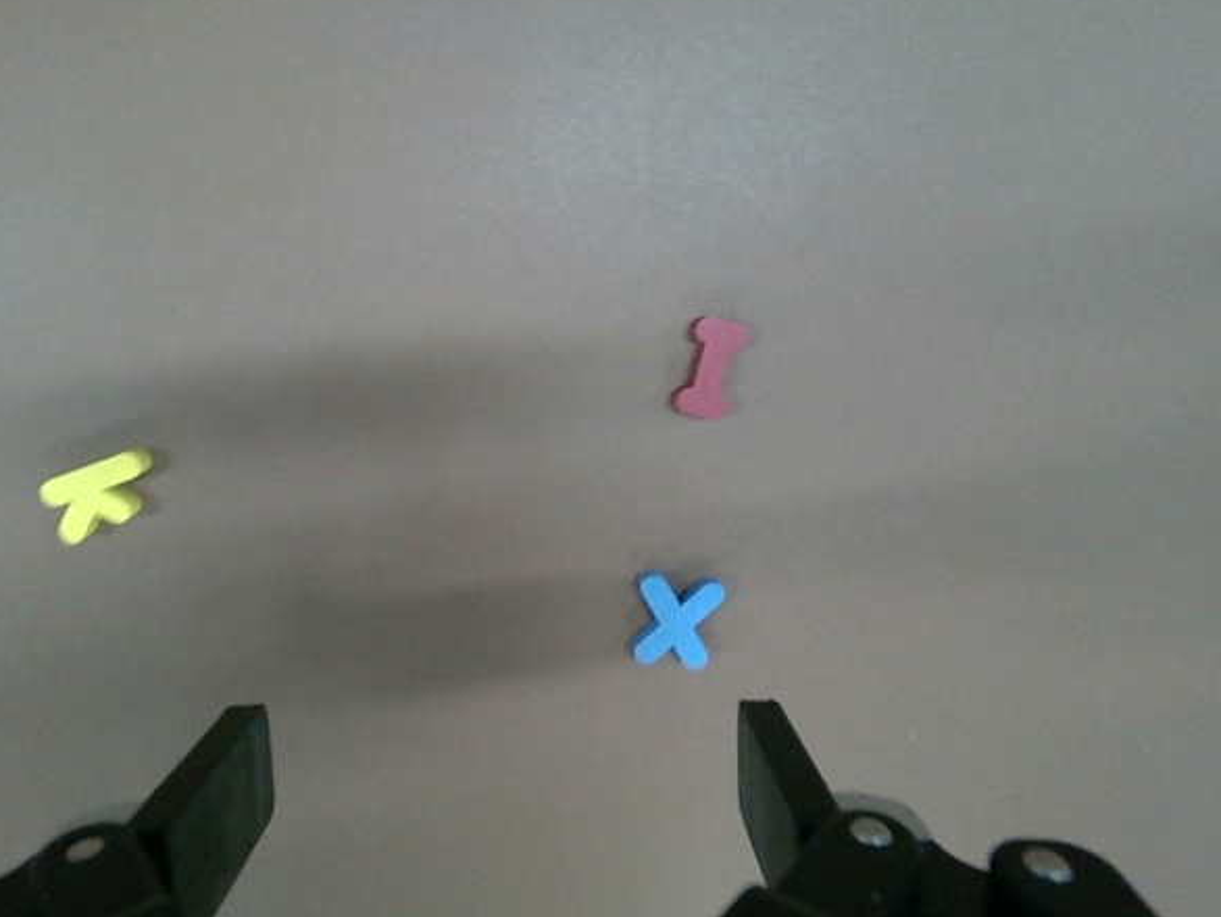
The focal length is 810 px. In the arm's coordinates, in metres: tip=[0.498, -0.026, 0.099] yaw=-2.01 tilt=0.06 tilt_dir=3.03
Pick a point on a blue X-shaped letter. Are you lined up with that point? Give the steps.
Blue X-shaped letter: pixel (676, 615)
Where the gripper would land: (516, 544)
Offset right in the image ~ 0.053 m
Offset up in the image ~ -0.024 m
Image right, in the arm's axes = (cos(yaw), sin(yaw)) = (cos(-2.01), sin(-2.01)) = (-0.425, -0.905)
Image up, in the arm's axes = (-sin(yaw), cos(yaw)) = (0.905, -0.425)
Move = offset right * image right + offset up * image up = 0.053 * (-0.425, -0.905) + (-0.024) * (0.905, -0.425) = (-0.044, -0.038) m
Goal = tip + move = (0.498, -0.026) + (-0.044, -0.038) = (0.454, -0.064) m
Distance to move = sqrt((-0.044)**2 + (-0.038)**2) = 0.058 m
Lined up (within 0.02 m)? 0.058 >= 0.02, so no
